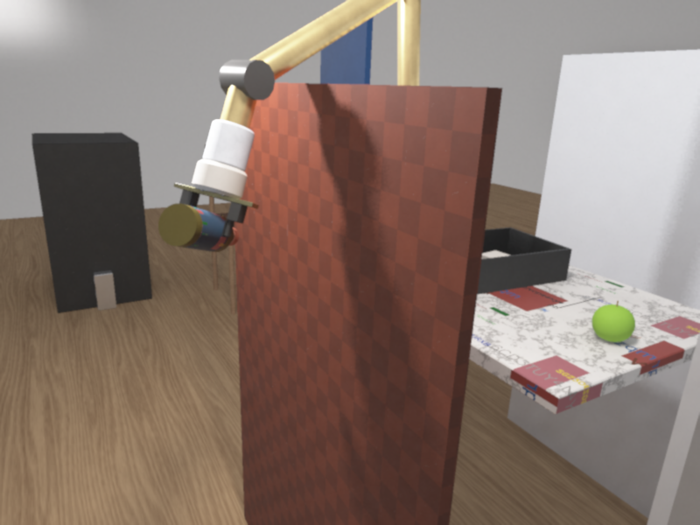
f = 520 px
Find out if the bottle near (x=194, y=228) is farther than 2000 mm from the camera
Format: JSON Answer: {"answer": false}
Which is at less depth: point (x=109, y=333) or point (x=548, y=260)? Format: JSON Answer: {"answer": "point (x=548, y=260)"}
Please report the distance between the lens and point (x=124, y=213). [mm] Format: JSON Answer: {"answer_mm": 2737}
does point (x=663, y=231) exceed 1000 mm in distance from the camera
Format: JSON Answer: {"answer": true}
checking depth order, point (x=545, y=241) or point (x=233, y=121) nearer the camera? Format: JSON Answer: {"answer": "point (x=233, y=121)"}
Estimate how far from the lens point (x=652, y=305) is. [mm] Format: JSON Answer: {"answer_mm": 1053}
